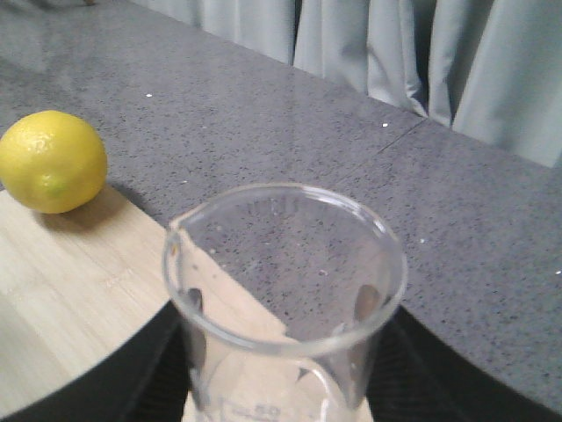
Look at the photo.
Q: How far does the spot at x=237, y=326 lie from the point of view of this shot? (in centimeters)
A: 13.0 centimeters
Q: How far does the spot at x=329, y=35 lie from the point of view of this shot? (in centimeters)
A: 51.1 centimeters
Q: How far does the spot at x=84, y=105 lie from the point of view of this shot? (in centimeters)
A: 46.2 centimeters
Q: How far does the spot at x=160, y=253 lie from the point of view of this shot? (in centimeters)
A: 27.7 centimeters
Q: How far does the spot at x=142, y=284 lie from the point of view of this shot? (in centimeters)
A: 25.8 centimeters
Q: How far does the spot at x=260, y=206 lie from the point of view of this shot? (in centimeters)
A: 10.3 centimeters
